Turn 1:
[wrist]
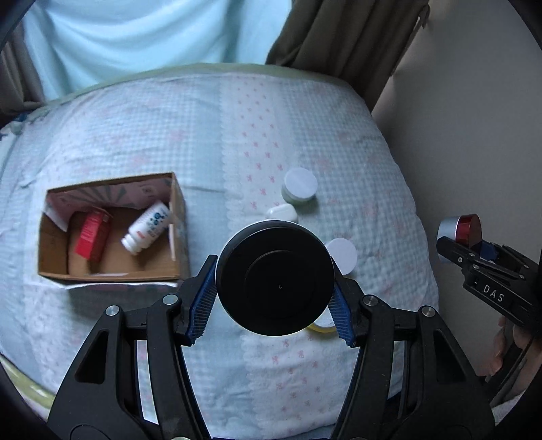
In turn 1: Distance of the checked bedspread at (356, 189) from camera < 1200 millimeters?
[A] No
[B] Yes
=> B
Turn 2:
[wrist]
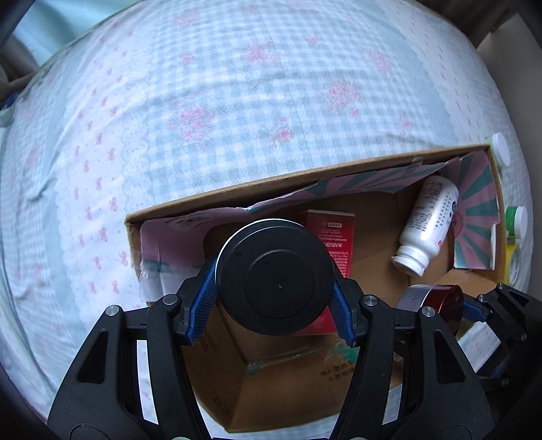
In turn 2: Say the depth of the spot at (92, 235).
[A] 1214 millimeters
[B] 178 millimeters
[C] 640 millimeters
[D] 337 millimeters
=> B
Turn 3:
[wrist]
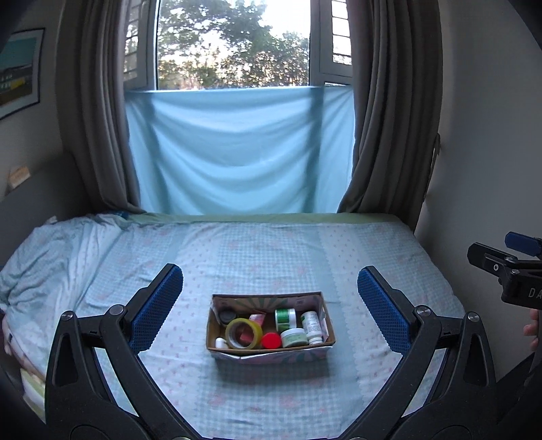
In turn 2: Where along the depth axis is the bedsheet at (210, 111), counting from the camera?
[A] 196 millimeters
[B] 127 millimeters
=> A
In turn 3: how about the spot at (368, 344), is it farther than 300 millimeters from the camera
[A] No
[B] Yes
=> B
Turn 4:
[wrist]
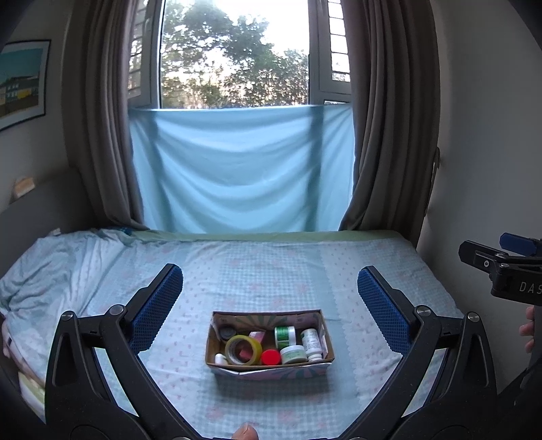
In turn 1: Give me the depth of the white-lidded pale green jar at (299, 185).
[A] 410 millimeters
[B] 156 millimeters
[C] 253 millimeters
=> A
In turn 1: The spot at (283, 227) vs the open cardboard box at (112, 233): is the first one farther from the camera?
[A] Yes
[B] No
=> B
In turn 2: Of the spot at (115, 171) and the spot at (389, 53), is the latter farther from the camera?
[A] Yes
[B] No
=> A
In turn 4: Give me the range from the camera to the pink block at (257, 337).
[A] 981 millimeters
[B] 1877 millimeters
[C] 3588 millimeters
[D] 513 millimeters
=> D
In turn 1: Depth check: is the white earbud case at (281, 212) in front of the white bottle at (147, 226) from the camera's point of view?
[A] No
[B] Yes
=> A
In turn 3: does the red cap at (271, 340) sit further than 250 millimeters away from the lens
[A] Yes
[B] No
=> A
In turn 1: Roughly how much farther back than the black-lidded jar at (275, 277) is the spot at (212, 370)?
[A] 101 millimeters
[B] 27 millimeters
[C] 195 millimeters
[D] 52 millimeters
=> C
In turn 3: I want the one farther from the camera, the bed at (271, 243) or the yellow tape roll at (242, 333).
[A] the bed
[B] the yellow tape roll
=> A
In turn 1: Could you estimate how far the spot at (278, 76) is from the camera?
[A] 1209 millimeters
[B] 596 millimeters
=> B
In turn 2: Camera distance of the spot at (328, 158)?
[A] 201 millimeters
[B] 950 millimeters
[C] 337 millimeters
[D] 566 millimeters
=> A
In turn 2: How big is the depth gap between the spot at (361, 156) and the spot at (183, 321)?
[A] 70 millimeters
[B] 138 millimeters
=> B
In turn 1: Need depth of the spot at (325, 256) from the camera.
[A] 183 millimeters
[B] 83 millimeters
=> B
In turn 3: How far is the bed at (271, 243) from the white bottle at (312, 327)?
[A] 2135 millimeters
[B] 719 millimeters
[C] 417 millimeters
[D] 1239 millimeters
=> C
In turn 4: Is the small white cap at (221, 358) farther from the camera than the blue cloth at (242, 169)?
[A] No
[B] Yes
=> A
